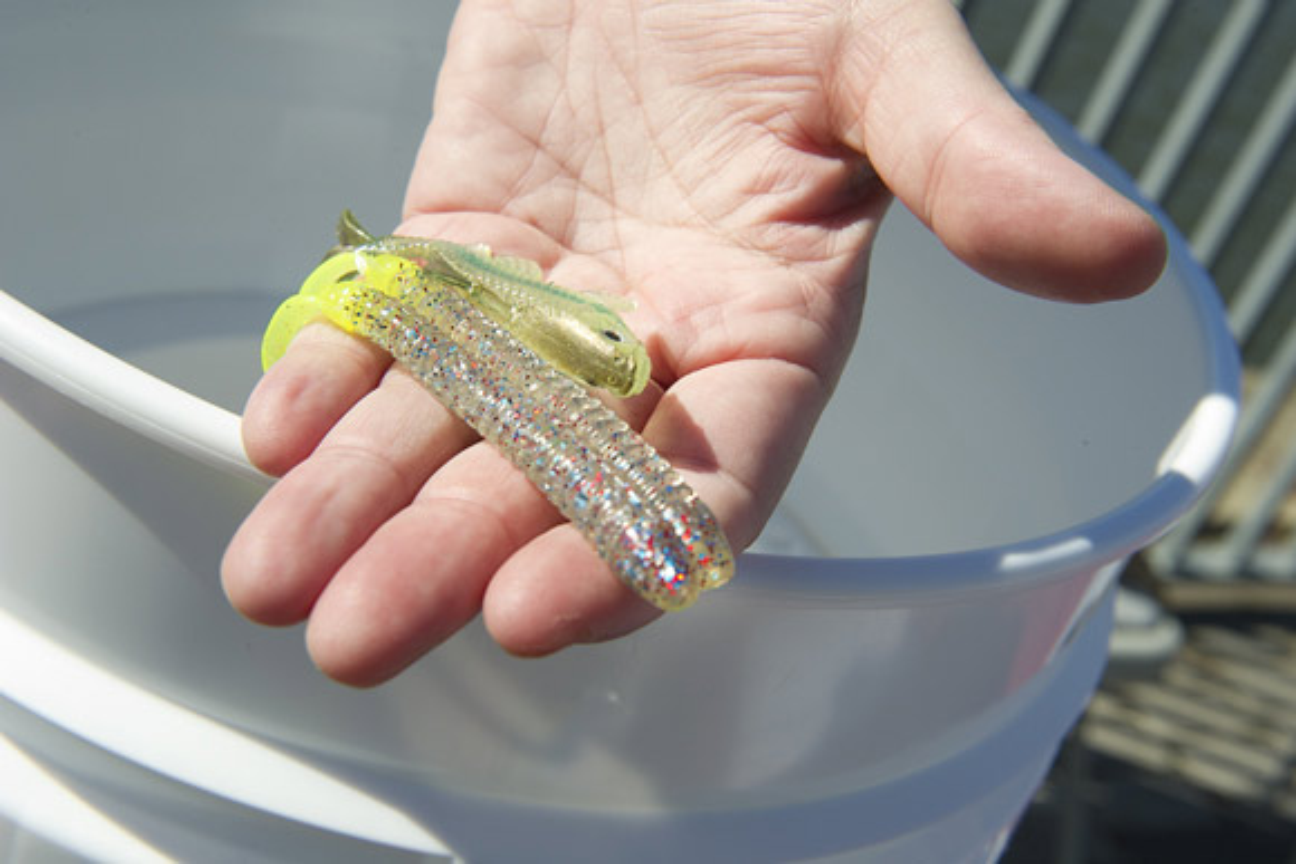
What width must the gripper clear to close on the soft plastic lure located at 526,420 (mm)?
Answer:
15 millimeters
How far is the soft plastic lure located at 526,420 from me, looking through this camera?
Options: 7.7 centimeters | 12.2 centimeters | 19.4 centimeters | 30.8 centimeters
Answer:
30.8 centimeters
